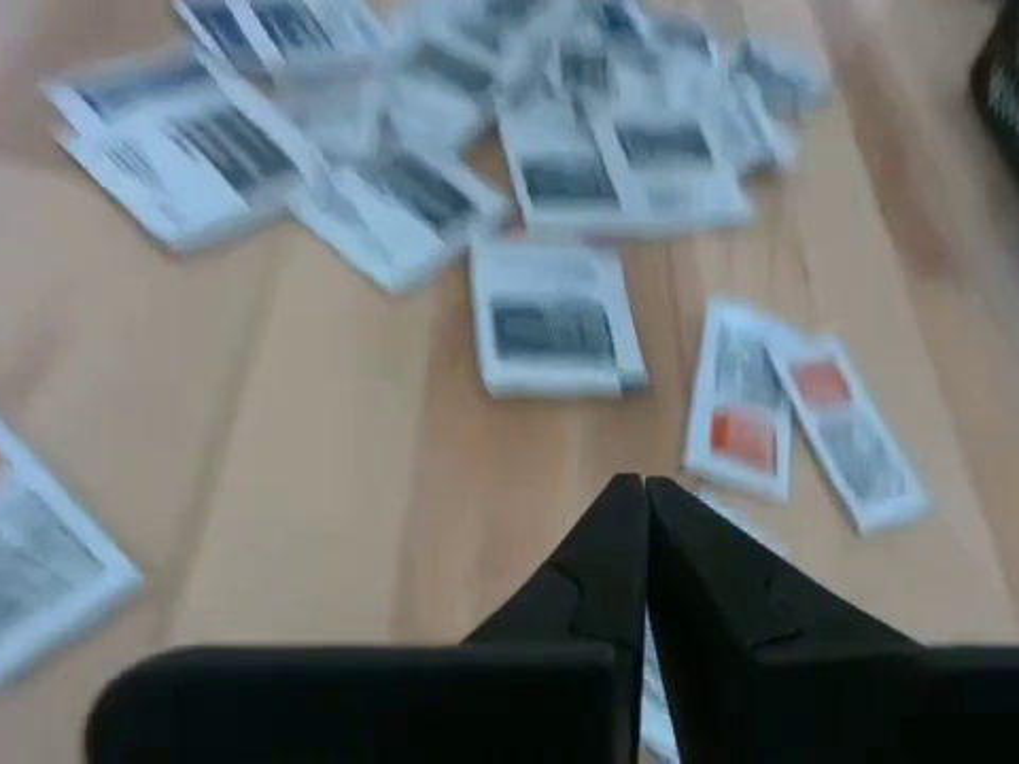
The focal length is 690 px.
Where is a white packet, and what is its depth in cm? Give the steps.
Pixel: (867, 467)
Opposite edges: (793, 334), (898, 524)
Span in the image = sqrt((898 - 793)^2 + (524 - 334)^2) = 217 px
True span ≈ 6.9 cm
Depth = focal length * true span / span in the image = 690 * 6.9 / 217 = 21.9 cm
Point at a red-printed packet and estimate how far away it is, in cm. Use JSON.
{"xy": [735, 457], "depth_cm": 20.1}
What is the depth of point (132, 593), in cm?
14.1
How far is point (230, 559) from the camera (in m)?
0.15
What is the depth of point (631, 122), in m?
0.27
